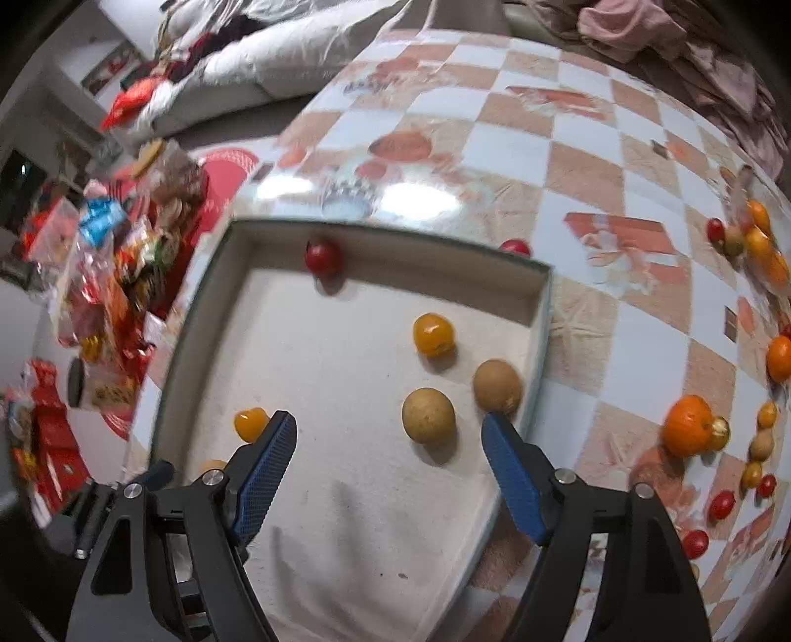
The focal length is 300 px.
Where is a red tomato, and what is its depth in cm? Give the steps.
Position in the image: (322, 255)
Edges: (305, 260), (342, 255)
Size in pixels = √((342 - 305)² + (260 - 255)²) = 37 px
Physical size ≈ 2.3 cm
Distance from the camera = focal length × physical size / size in pixels = 300 × 2.3 / 37 = 18.6 cm
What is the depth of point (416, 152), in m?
0.205
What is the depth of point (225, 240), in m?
0.185
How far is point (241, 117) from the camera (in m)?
1.226
